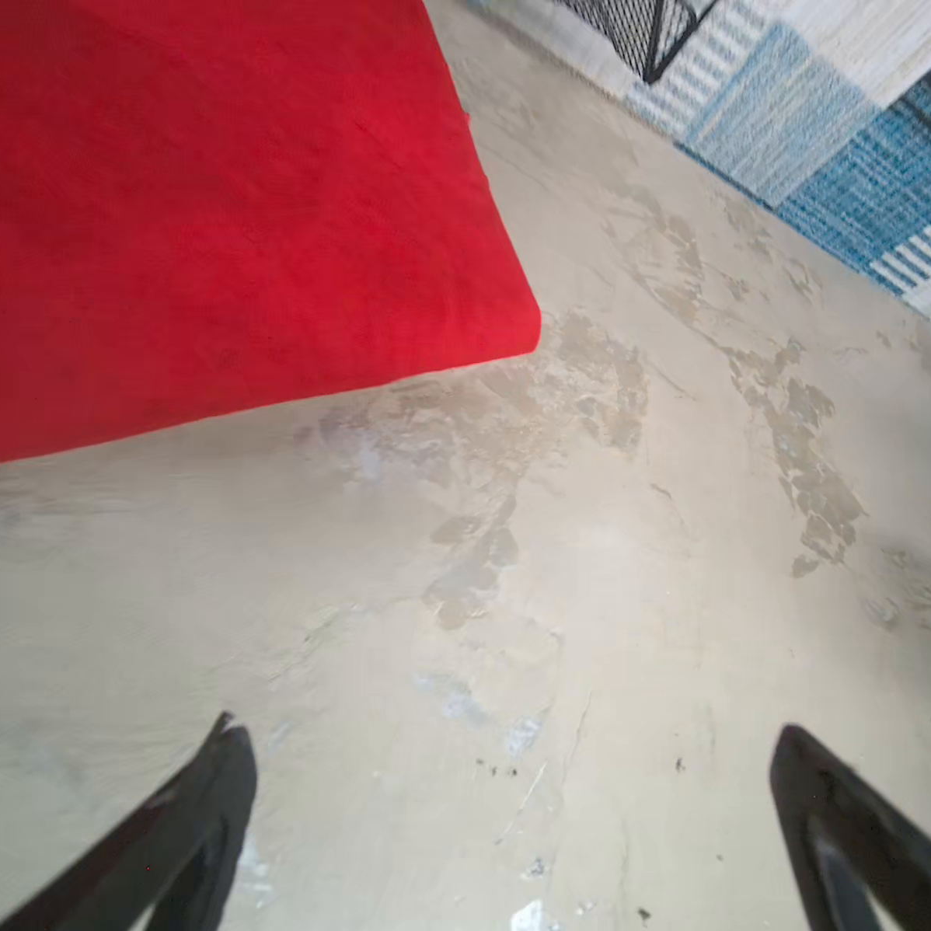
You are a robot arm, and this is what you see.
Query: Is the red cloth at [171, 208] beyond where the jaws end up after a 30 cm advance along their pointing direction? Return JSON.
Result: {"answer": false}
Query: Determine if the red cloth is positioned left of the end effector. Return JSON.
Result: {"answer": true}
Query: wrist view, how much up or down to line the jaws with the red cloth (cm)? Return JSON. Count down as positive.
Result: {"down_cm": -7.5}
